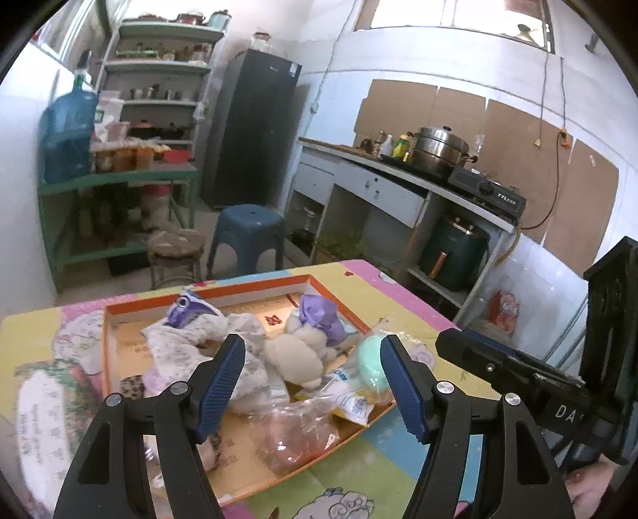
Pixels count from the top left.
how far away is the spot at pixel (280, 140) from the camera in this shot
Answer in mm. Approx. 2028 mm.
Check the photo: how much farther is the spot at pixel (168, 137) than the spot at pixel (318, 318), in mm? Approx. 1332 mm.
Can you tell how far the spot at pixel (261, 178) is from the camera, in mm? Approx. 2146 mm.
The spot at pixel (503, 341) is less than 300 mm from camera, true? No.
Find the distance between the spot at pixel (422, 206) and the camera. Answer in mm. Approx. 843 mm.
